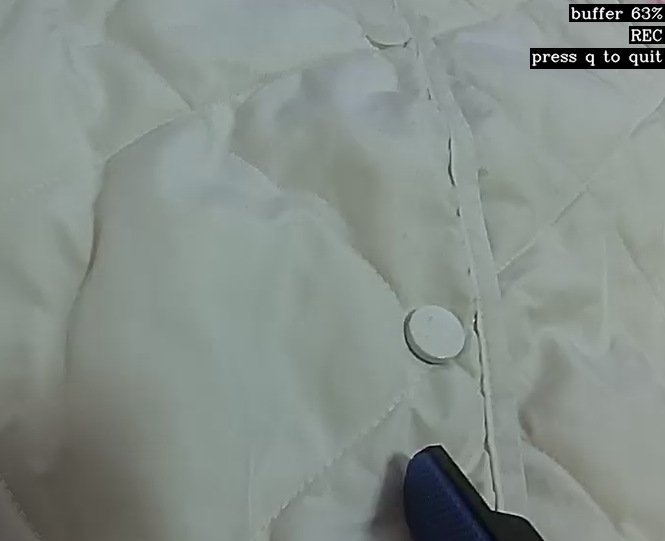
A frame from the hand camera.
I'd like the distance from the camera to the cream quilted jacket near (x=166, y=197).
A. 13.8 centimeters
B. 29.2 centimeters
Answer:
A.
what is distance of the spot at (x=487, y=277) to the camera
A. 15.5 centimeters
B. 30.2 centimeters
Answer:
A.
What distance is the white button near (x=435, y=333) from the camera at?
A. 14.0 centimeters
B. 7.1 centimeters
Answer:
A.
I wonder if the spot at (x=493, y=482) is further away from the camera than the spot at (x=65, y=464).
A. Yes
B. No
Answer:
A.
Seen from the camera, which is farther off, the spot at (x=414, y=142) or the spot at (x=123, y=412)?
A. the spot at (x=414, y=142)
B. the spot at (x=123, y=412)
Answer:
A.
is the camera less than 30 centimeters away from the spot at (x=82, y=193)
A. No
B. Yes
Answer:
B.
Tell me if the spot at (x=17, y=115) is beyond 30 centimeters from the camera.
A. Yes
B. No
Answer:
B.
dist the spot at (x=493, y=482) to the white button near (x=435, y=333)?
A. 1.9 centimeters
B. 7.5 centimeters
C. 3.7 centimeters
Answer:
C.
